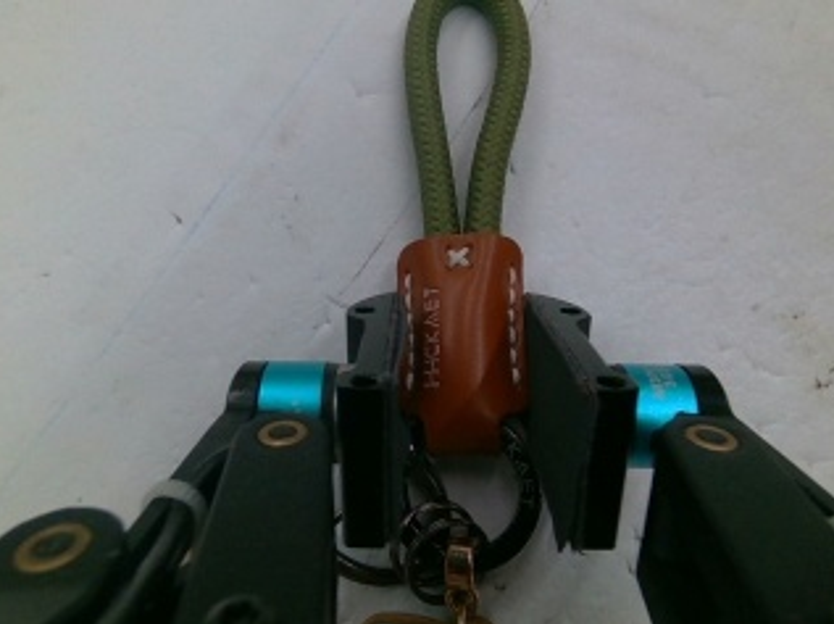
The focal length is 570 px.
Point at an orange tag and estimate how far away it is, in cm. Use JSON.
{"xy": [464, 375], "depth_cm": 8.7}
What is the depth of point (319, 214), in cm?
12.0
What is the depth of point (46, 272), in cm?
11.7
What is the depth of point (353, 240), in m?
0.12
